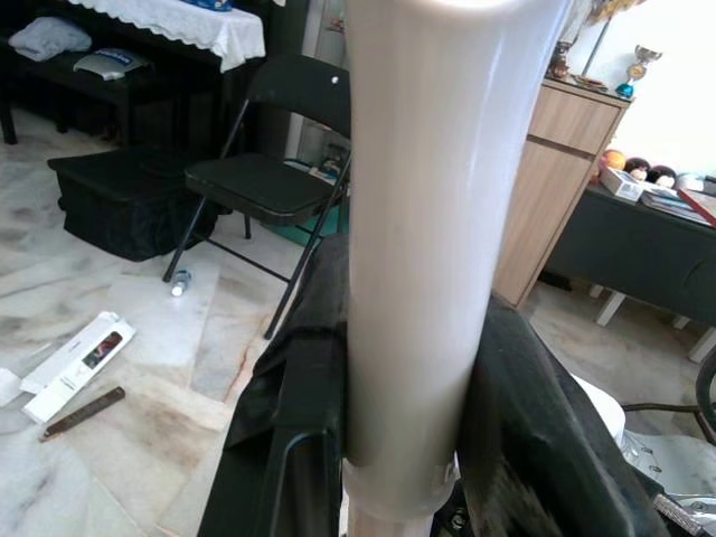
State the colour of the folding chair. The folding chair is black.
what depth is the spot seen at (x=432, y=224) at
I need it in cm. About 5.9 centimeters.
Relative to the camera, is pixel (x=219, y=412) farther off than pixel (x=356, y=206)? Yes.
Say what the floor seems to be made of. The floor seems to be made of polished marble tiles.
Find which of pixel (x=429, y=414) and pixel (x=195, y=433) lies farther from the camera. Pixel (x=195, y=433).
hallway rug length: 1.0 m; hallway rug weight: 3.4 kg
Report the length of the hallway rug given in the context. The hallway rug is 1.0 m long.
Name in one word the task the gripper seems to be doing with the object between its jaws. Grasping
